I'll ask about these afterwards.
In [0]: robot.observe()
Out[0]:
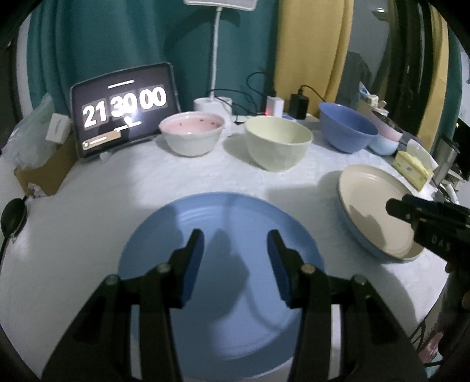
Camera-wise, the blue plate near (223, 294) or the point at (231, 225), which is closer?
The blue plate near (223, 294) is closest.

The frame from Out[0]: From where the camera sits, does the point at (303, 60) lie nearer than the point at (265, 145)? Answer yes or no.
No

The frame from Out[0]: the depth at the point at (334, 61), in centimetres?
About 36.6 cm.

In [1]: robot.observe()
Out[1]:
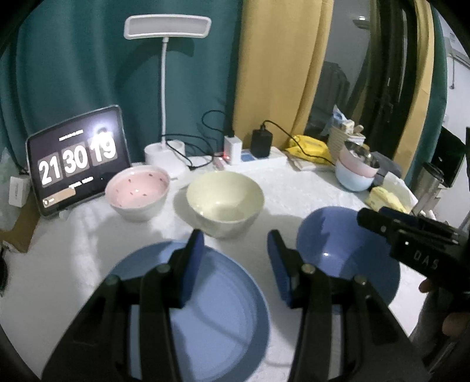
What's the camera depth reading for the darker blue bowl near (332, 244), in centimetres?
It's roughly 24.7 cm from the lens.

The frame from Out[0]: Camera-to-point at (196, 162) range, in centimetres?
30.2 cm from the camera.

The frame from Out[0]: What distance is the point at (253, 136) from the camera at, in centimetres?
25.4 cm.

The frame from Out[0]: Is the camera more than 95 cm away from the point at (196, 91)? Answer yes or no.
No

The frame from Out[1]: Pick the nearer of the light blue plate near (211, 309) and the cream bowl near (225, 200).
the light blue plate

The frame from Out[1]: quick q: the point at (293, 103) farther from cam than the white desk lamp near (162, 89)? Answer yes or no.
Yes

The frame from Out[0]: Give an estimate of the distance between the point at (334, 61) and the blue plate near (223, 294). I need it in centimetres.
It comes to 60.4 cm.

